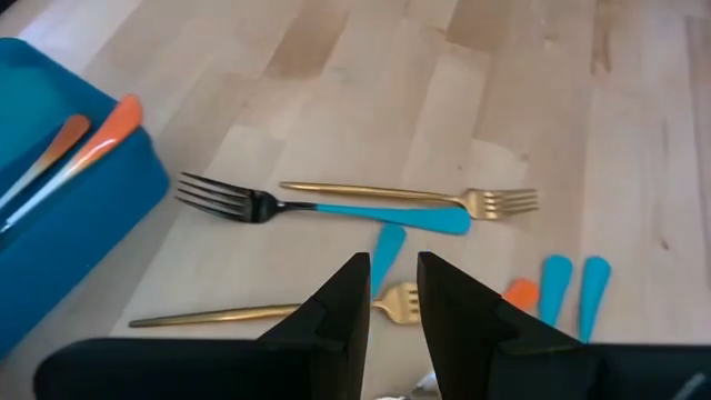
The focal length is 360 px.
Q: If a person looks straight into the lens, is the gold fork at <398, 301> on their left side relative to the orange-handled fork at <122, 122>?
A: yes
Q: If this camera image were flipped horizontally once, which side of the dark fork at <242, 205> would the gold fork at <398, 301> be on: right or left?
A: left
Q: Suppose an object were set at the exact midpoint of the orange-handled fork at <122, 122> and the dark fork at <242, 205>. Would it show up left of the orange-handled fork at <122, 122> in the image?
A: no
